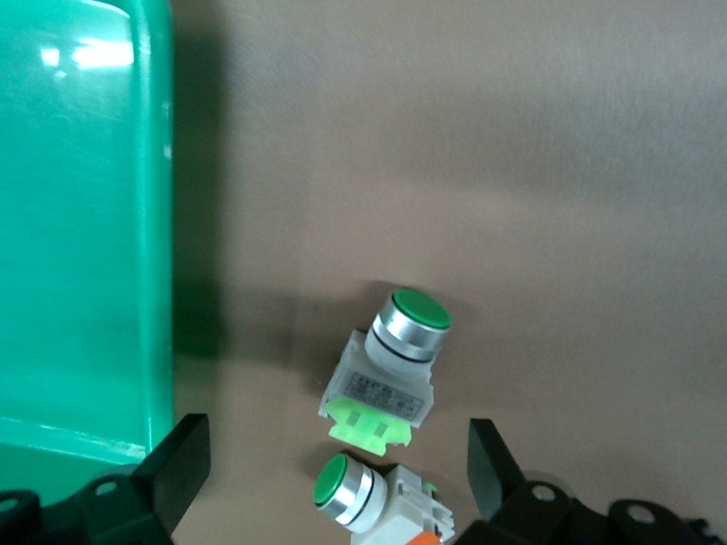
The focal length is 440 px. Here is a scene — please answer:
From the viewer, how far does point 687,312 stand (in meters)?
0.173

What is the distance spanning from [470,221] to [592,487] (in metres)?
0.148

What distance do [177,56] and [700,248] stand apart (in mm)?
201

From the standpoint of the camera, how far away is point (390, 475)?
0.708 feet

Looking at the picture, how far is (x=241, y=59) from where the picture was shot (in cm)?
15.0

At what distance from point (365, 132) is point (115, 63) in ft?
0.297

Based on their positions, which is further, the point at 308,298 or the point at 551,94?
the point at 308,298

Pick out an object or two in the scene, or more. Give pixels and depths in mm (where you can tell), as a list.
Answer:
- green block (386, 370): 167 mm
- green tray (81, 227): 178 mm
- orange block (425, 538)

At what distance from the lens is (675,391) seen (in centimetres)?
18.7

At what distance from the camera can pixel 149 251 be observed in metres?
0.152

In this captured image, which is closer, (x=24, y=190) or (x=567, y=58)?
(x=567, y=58)

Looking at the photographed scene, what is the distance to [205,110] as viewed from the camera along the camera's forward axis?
0.516 feet

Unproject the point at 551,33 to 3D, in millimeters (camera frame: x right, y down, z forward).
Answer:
(59, -78, 140)

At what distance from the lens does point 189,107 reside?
0.158 metres

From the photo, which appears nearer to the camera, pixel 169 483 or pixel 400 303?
pixel 169 483

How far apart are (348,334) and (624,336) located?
11.4cm

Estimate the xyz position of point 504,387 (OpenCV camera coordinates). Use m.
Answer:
(0.061, 0.049, 0.194)

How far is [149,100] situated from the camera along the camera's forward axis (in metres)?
0.132
